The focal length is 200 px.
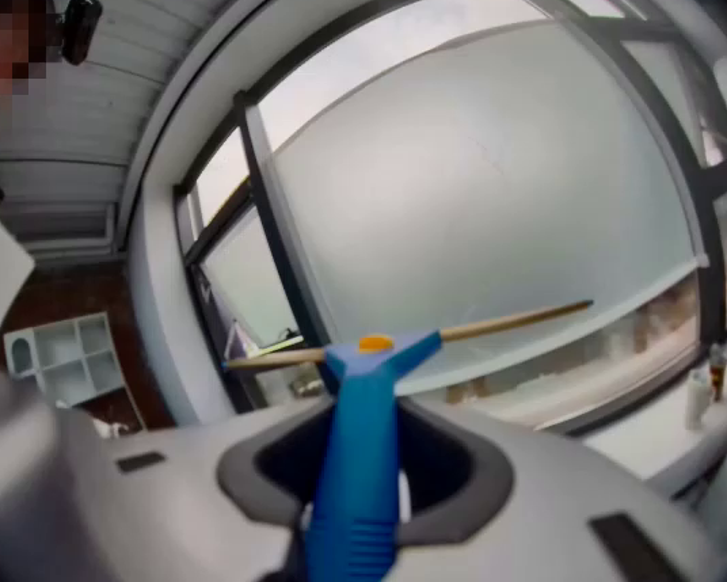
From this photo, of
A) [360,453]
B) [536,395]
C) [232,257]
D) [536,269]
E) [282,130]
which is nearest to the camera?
[360,453]

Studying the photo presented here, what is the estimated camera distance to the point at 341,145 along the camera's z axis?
747 mm

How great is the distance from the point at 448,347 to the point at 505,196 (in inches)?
21.73

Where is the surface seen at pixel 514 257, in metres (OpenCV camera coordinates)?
(0.484, -0.113, 0.563)

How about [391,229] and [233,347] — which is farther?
[233,347]

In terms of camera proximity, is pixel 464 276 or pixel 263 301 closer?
pixel 464 276

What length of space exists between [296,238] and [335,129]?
50.6 cm

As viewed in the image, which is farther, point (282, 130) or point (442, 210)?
point (282, 130)

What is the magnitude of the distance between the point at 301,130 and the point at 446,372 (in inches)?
48.43

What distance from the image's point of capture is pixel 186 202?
4.205 ft

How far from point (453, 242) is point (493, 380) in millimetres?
579

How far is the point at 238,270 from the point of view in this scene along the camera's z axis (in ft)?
3.847

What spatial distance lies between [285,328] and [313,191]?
75.7cm

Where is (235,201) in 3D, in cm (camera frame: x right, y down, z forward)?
(-64.8, -46.0, 89.2)

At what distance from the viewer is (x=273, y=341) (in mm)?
1199

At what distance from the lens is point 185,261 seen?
1.178 m

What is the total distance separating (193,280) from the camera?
1.188m

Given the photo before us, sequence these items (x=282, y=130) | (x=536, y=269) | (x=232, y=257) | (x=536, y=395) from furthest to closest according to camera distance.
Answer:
(x=232, y=257) > (x=282, y=130) > (x=536, y=395) > (x=536, y=269)

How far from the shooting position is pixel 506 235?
566 mm

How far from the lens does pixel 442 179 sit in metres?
0.621

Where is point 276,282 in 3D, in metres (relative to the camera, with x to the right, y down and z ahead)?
(-0.482, -0.047, 1.070)

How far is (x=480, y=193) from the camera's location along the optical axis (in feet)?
1.900

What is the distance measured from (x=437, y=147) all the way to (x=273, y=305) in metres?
1.105
